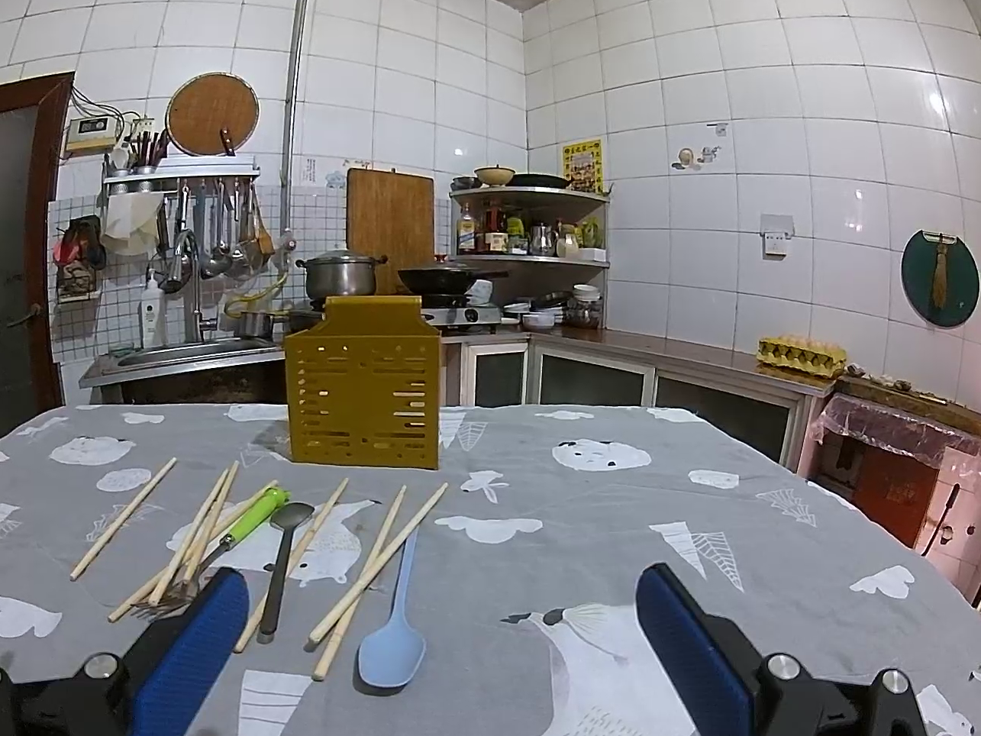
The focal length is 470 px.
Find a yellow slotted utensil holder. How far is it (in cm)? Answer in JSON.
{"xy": [364, 387], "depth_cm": 44.6}
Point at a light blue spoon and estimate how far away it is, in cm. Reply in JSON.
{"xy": [397, 631], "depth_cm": 23.4}
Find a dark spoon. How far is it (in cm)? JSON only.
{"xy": [284, 563], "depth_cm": 28.9}
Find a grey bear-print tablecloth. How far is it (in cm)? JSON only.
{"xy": [592, 479], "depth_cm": 43.4}
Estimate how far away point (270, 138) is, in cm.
151.7
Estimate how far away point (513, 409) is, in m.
0.644
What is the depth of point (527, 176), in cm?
189.8
